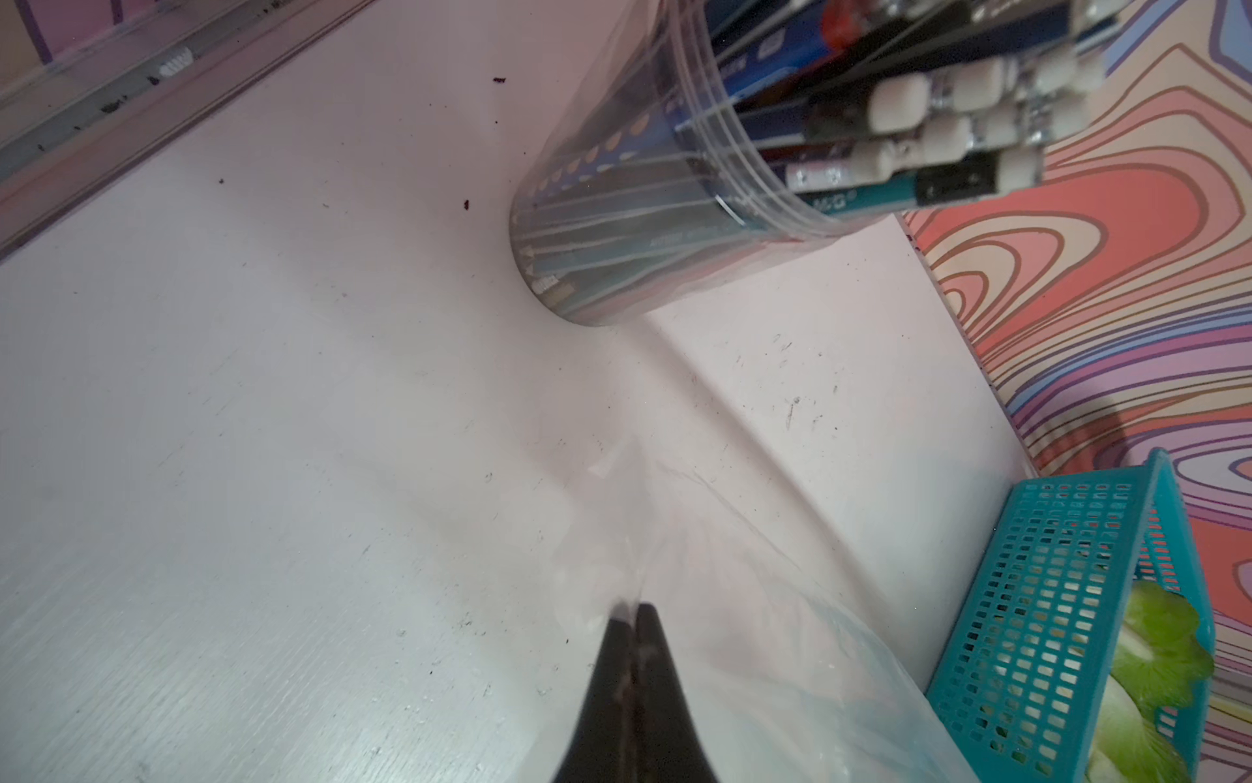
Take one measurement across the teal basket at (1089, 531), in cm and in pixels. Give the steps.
Actual size ≈ 22.9 cm
Edges: (1026, 481), (1091, 740)
Size in pixels = √((1091 - 1026)² + (740 - 481)²) = 267 px
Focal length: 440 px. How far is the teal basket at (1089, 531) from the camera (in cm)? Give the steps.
Depth = focal length × actual size / size in pixels = 440 × 22.9 / 267 = 37.7 cm
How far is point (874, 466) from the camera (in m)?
0.354
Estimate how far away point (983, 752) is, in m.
0.317
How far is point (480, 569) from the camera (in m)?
0.203
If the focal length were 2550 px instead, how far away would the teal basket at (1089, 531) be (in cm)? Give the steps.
Depth = focal length × actual size / size in pixels = 2550 × 22.9 / 267 = 218.7 cm
